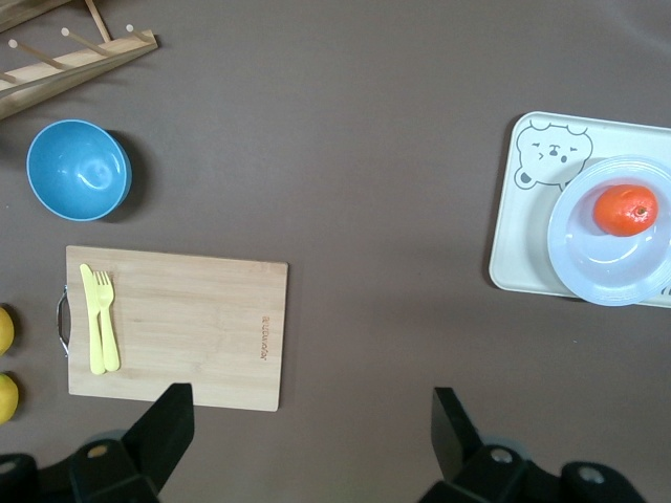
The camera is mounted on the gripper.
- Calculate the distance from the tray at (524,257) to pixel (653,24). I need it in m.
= 0.370
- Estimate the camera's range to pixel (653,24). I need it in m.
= 0.573
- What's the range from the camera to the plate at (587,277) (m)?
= 0.618
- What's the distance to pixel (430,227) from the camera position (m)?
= 0.613
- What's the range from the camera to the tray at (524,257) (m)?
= 0.616
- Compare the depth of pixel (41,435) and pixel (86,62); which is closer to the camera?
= pixel (86,62)
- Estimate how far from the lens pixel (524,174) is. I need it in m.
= 0.601
